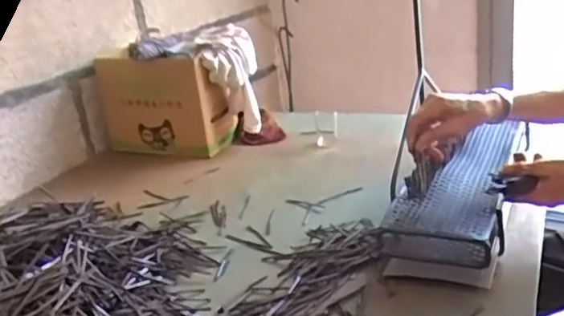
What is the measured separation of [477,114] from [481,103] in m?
0.018

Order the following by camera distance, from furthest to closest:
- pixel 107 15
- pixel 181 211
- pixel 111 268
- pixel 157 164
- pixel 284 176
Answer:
pixel 107 15
pixel 157 164
pixel 284 176
pixel 181 211
pixel 111 268

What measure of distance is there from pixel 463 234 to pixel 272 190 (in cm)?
52.6

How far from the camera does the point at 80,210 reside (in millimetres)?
815

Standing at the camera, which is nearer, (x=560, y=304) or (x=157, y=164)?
(x=560, y=304)

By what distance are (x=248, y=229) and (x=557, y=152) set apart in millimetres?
1148

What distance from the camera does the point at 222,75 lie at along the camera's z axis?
1399 mm

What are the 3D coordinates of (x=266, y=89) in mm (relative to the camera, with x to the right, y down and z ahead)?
(-67, -292, 2553)

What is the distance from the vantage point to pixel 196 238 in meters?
1.057

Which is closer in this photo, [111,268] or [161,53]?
[111,268]

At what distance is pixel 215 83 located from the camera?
1.428m

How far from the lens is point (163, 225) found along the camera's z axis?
43.53 inches

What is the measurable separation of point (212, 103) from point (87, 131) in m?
0.363

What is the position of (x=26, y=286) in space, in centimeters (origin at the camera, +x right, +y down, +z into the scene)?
(-27.3, 13.8, 64.0)

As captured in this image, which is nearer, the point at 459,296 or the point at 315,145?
the point at 459,296

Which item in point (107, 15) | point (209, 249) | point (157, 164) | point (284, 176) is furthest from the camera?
point (107, 15)

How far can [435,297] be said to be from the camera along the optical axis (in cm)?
81.2

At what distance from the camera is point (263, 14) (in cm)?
251.0

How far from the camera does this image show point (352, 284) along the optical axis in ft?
2.784

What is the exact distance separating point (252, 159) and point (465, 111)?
24.50 inches

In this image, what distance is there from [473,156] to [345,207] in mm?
236

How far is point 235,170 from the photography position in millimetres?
1339

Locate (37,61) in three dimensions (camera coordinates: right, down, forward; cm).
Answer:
(-55.1, -21.8, 135.0)
